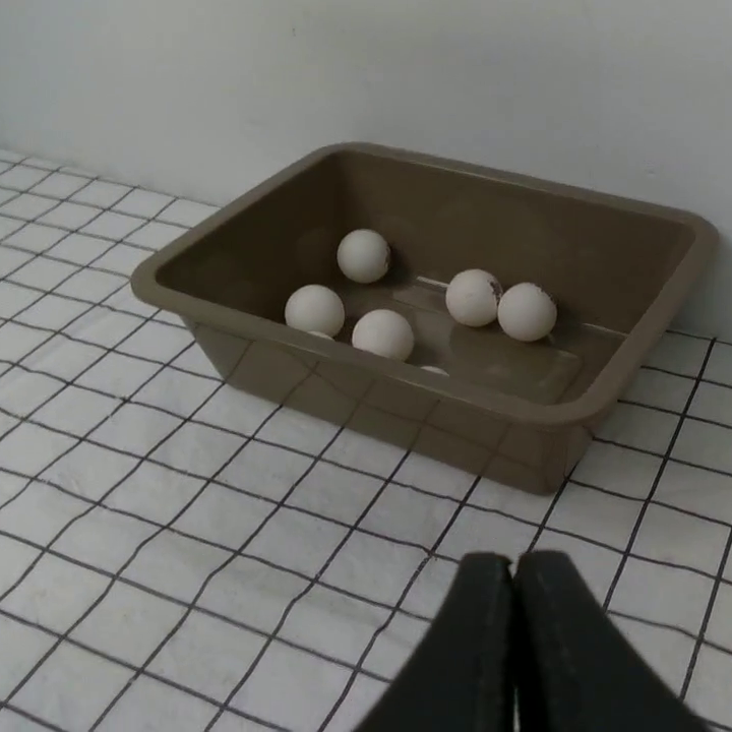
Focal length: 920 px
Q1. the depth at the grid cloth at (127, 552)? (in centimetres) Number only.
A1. 51.0

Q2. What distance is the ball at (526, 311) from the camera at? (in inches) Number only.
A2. 24.7

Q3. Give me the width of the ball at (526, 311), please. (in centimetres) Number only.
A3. 4.1

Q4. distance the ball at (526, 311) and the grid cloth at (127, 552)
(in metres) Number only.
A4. 0.291

